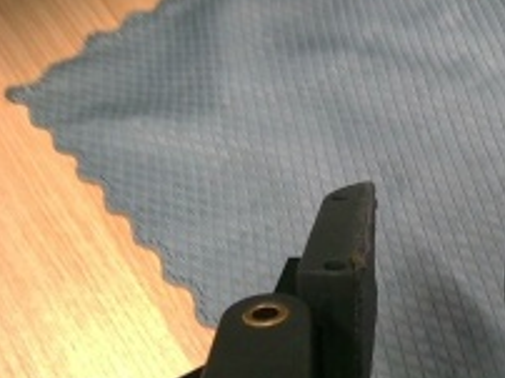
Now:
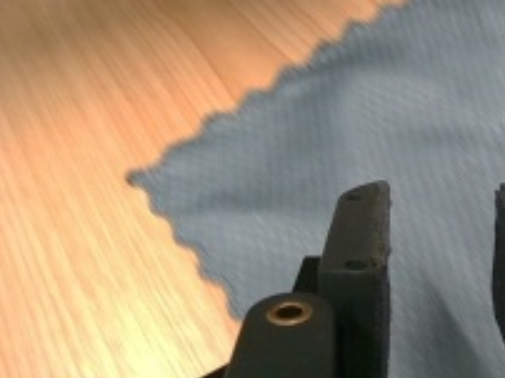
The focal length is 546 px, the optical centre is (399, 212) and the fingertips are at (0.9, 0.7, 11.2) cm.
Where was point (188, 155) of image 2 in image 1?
[69, 72]
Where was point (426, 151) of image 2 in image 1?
[301, 57]
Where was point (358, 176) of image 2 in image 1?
[234, 82]
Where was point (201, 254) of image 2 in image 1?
[80, 158]
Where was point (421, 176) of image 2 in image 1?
[298, 79]
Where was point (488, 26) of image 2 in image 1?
out of view
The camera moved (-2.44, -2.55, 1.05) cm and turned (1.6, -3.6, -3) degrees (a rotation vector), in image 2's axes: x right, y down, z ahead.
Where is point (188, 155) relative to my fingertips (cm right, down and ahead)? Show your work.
In image 1: (69, 72)
Lens distortion: small
Without the rotation = (69, 72) rotated by (-1.6, 3.6, 3) degrees = (123, 77)
Shift in y = 77 − 155 = -78 px
Pixels from centre = 77 − 212 = -135 px
Depth = (focal length × move down − pixels from centre × move ahead) ÷ shift = (546 × (-2.55) − (-135) × 1.05) ÷ (-78) = (-1392.3 − (-141.75)) ÷ (-78) = -1250.55 ÷ (-78) = 16.0 cm
Right of the camera = (x − centre x) × depth ÷ focal length = (188 − 399) × 16.0 ÷ 546 = -6.2 cm
Down from the camera = (y − centre y) × depth ÷ focal length = (155 − 212) × 16.0 ÷ 546 = -1.7 cm
From the fingertips = (right, down, depth) − fingertips = (-6.2, -1.7, 16.0) − (0.9, 0.7, 11.2) = (-7.1, -2.4, 4.8) cm
Would closing now pinch that exact spot? no
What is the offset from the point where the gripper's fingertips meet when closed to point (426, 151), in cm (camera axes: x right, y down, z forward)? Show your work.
In image 1: (301, 57)
Lens distortion: small
Without the rotation = (301, 57) rotated by (-1.6, 3.6, 3) degrees = (344, 71)
Shift in x = 344 − 426 = -82 px
Pixels from centre = 344 − 399 = -55 px
Depth = (focal length × move right − pixels from centre × move ahead) ÷ shift = (546 × (-2.44) − (-55) × 1.05) ÷ (-82) = (-1332.24 − (-57.75)) ÷ (-82) = -1274.49 ÷ (-82) = 15.5 cm
Right of the camera = (x − centre x) × depth ÷ focal length = (426 − 399) × 15.5 ÷ 546 = 0.8 cm
Down from the camera = (y − centre y) × depth ÷ focal length = (151 − 212) × 15.5 ÷ 546 = -1.7 cm
From the fingertips = (right, down, depth) − fingertips = (0.8, -1.7, 15.5) − (0.9, 0.7, 11.2) = (-0.1, -2.4, 4.3) cm
Would closing now pinch that exact spot? no
